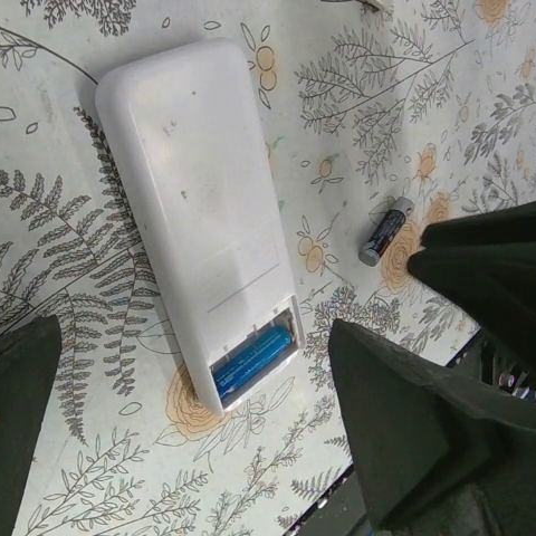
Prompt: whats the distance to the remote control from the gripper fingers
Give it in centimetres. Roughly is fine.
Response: 4 centimetres

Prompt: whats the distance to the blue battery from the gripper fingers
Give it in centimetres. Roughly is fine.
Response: 5 centimetres

